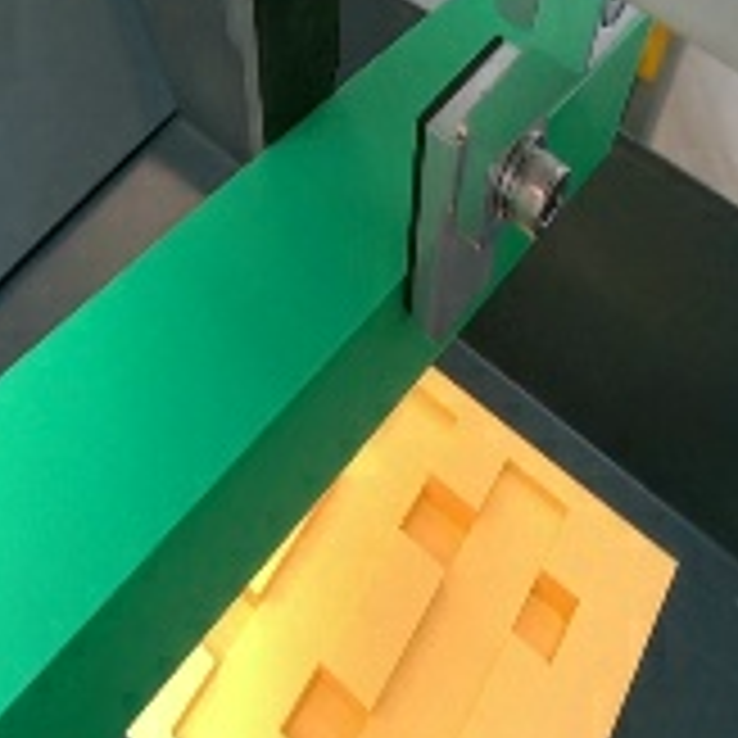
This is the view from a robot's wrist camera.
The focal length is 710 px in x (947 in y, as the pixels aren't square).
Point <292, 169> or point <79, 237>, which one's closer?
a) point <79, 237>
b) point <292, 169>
b
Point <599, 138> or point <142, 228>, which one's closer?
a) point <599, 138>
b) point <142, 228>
a
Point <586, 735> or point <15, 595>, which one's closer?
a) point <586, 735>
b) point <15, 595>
b
